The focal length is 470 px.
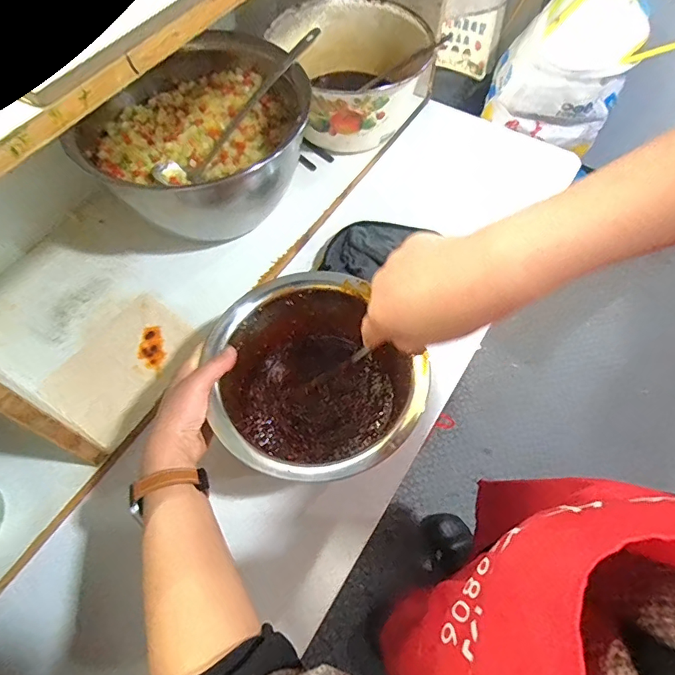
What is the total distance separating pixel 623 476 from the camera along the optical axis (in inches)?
59.62

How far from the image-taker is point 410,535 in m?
1.329

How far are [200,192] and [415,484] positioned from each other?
112.4cm

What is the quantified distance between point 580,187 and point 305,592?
1.360 feet

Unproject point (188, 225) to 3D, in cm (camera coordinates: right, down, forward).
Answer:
(-18.3, -13.8, 57.8)

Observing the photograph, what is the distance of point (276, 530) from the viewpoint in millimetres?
472

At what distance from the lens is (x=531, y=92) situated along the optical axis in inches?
52.24

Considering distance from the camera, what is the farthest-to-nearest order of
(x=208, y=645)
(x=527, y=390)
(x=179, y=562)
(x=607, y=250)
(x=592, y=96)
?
(x=527, y=390) → (x=592, y=96) → (x=179, y=562) → (x=208, y=645) → (x=607, y=250)

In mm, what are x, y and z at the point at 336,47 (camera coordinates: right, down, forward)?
(-2, -460, 746)

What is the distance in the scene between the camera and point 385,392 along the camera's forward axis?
511 millimetres

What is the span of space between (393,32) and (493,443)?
1168mm

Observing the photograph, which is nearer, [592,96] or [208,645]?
[208,645]

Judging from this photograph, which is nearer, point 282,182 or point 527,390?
point 282,182

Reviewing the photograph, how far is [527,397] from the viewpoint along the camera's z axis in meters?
1.580

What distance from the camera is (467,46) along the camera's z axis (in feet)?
5.210

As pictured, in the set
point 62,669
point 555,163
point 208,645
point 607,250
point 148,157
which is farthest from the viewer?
point 555,163

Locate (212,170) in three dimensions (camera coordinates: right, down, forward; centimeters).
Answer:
(-16.3, -21.8, 61.4)

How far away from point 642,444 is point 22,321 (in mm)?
1717

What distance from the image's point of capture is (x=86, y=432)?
20.28 inches

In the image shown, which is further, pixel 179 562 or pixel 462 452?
pixel 462 452

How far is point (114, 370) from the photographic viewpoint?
1.815 feet

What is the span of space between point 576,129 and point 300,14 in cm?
106.3

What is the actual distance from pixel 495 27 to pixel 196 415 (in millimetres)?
1677
